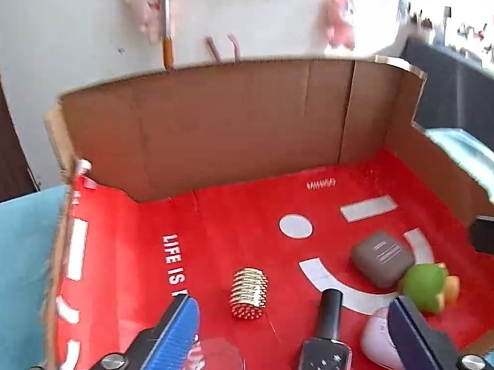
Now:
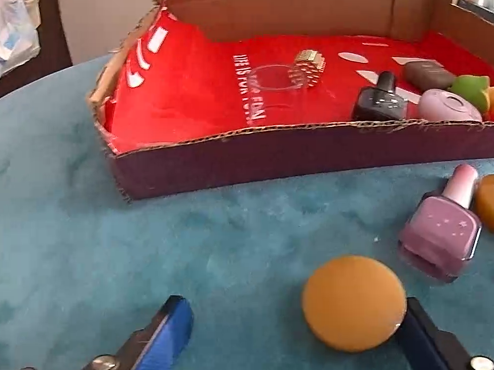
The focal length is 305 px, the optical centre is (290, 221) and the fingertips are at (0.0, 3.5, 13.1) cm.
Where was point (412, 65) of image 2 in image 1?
[363, 250]
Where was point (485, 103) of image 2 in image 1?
[439, 305]
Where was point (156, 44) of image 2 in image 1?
[78, 259]
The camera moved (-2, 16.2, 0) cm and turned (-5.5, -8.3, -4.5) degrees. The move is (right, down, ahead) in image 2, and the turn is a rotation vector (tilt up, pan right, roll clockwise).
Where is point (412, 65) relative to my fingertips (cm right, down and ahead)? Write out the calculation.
Same point in image 1: (363, 250)
Lens distortion: too large to triangulate
Estimated depth ~ 25.7 cm
Right of the camera ~ 12.1 cm
Down from the camera ~ -15.4 cm
Offset = (right, down, depth) - fingertips = (12.1, -15.4, 25.7) - (0.0, 3.5, 13.1) = (12.1, -18.9, 12.6) cm
Between the fingers? no
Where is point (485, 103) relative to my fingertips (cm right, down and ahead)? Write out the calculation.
Same point in image 1: (439, 305)
Lens distortion: too large to triangulate
Estimated depth ~ 21.0 cm
Right of the camera ~ 16.9 cm
Down from the camera ~ -10.1 cm
Offset = (right, down, depth) - fingertips = (16.9, -10.1, 21.0) - (0.0, 3.5, 13.1) = (16.9, -13.6, 7.9) cm
Between the fingers? no
